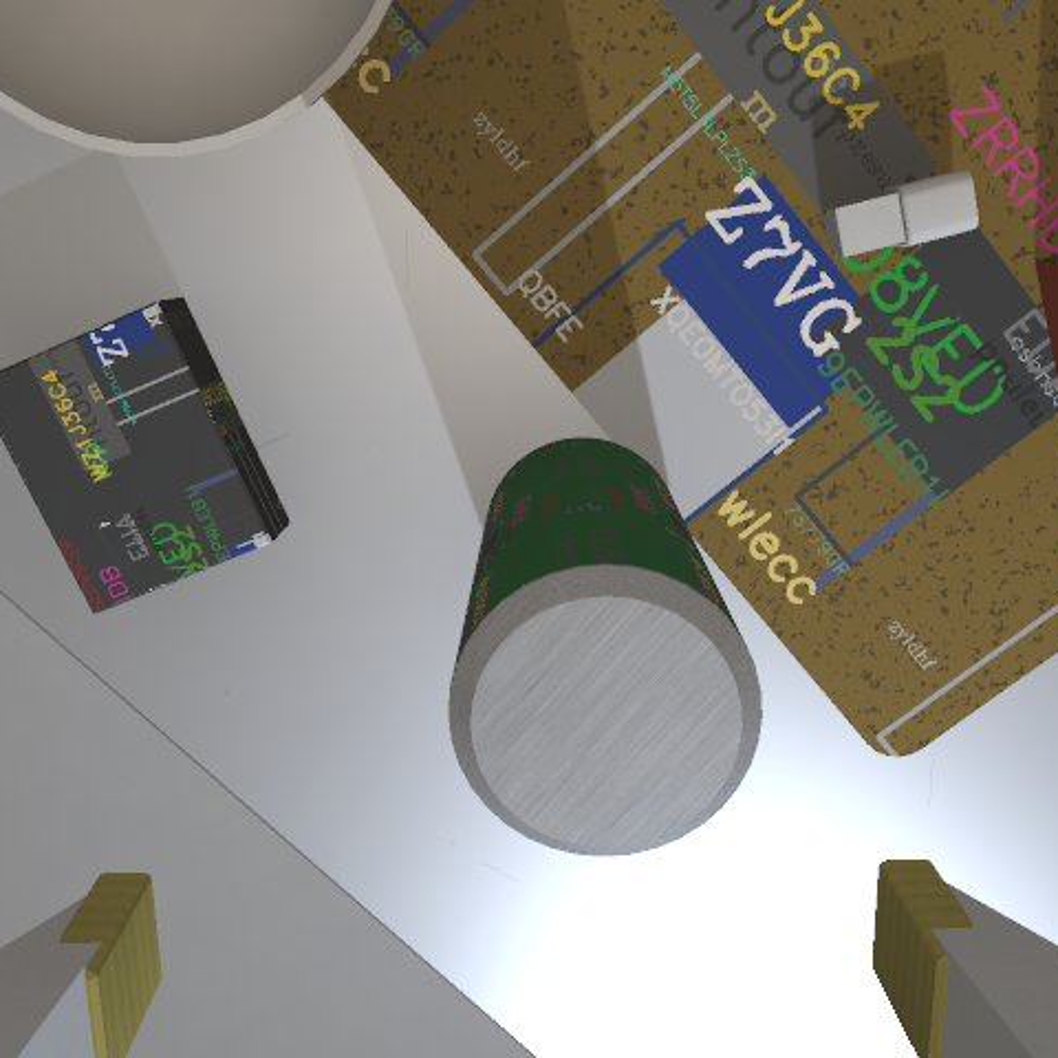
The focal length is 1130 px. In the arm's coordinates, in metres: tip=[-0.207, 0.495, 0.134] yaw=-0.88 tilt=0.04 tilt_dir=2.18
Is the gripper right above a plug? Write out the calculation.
Plug: at (904, 214)
Where the gripper would land: (527, 646)
Gap right in the picture ≈ 0.092 m
Gap up in the picture ≈ 0.069 m
Picture right, in the arm's axes = (cos(yaw), sin(yaw)) = (cos(-0.88), sin(-0.88)) = (0.637, -0.771)
Picture up, in the arm's axes = (-sin(yaw), cos(yaw)) = (0.771, 0.637)
Move = gap right × picture right + gap up × picture up = 0.092 × (0.637, -0.771) + 0.069 × (0.771, 0.637) = (0.112, -0.027) m
Target = tip + move = (-0.207, 0.495) + (0.112, -0.027) = (-0.095, 0.468) m
Distance to move = √(0.112² + (-0.027)²) = 0.115 m
Lined up (within 0.02 m)? 0.115 ≥ 0.02, so no
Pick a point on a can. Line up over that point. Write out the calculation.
Can: at (598, 660)
Where the gripper would land: (527, 646)
Gap right in the picture ≈ 0.012 m
Gap up in the picture ≈ -0.002 m
Picture right, in the arm's axes = (cos(yaw), sin(yaw)) = (cos(-0.88), sin(-0.88)) = (0.637, -0.771)
Picture up, in the arm's axes = (-sin(yaw), cos(yaw)) = (0.771, 0.637)
Move = gap right × picture right + gap up × picture up = 0.012 × (0.637, -0.771) + (-0.002) × (0.771, 0.637) = (0.006, -0.011) m
Target = tip + move = (-0.207, 0.495) + (0.006, -0.011) = (-0.201, 0.484) m
Distance to move = √(0.006² + (-0.011)²) = 0.013 m
Lined up before moving (within 0.02 m)? 0.013 < 0.02, so yes
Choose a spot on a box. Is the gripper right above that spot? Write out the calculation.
Box: at (135, 455)
Where the gripper would land: (527, 646)
Gap right in the picture ≈ -0.104 m
Gap up in the picture ≈ 0.013 m
Picture right, in the arm's axes = (cos(yaw), sin(yaw)) = (cos(-0.88), sin(-0.88)) = (0.637, -0.771)
Picture up, in the arm's axes = (-sin(yaw), cos(yaw)) = (0.771, 0.637)
Move = gap right × picture right + gap up × picture up = -0.104 × (0.637, -0.771) + 0.013 × (0.771, 0.637) = (-0.056, 0.088) m
Target = tip + move = (-0.207, 0.495) + (-0.056, 0.088) = (-0.263, 0.583) m
Distance to move = √((-0.056)² + 0.088²) = 0.104 m
Lined up (within 0.02 m)? 0.104 ≥ 0.02, so no
